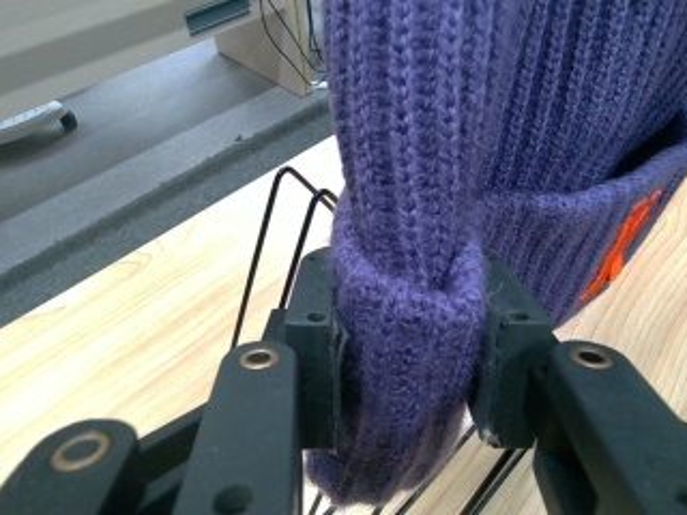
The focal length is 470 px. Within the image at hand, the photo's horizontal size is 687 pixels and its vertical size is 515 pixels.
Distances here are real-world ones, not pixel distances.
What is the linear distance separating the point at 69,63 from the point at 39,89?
0.316ft

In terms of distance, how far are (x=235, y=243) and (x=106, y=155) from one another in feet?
4.351

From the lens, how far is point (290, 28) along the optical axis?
5.186ft

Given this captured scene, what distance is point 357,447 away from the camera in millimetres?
94

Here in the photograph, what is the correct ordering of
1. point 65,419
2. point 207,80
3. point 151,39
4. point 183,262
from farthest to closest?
point 207,80
point 151,39
point 183,262
point 65,419

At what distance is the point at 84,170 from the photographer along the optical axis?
58.51 inches

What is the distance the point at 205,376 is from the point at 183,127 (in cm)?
145.0

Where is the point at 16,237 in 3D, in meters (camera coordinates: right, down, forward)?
(-0.914, -0.057, 1.306)

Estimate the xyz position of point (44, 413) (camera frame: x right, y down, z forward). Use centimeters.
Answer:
(-21.9, 11.4, 34.2)

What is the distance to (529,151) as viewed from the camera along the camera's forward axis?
8.9cm

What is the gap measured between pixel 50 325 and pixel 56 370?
4.8 centimetres

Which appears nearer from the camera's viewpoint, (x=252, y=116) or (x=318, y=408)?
(x=318, y=408)

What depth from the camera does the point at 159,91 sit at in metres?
1.789

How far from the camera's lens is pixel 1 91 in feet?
3.576

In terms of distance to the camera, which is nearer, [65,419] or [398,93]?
[398,93]

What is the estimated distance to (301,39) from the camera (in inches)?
63.08

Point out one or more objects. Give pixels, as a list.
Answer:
- cuff (408,322)

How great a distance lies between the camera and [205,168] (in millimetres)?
1475
